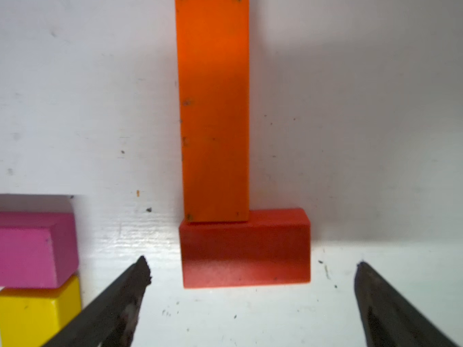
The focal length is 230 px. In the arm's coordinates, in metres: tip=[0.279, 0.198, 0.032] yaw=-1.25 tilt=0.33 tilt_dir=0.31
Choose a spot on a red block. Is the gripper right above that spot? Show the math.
Red block: at (245, 248)
Where the gripper would land: (245, 257)
Offset right in the image ≈ -0.001 m
Offset up in the image ≈ 0.004 m
Image right, in the arm's axes = (cos(yaw), sin(yaw)) = (cos(-1.25), sin(-1.25)) = (0.315, -0.949)
Image up, in the arm's axes = (-sin(yaw), cos(yaw)) = (0.949, 0.315)
Move = offset right × image right + offset up × image up = -0.001 × (0.315, -0.949) + 0.004 × (0.949, 0.315) = (0.003, 0.002) m
Goal = tip + move = (0.279, 0.198) + (0.003, 0.002) = (0.282, 0.200) m
Length of the move = √(0.003² + 0.002²) = 0.004 m
Lined up (within 0.02 m)? 0.004 < 0.02, so yes
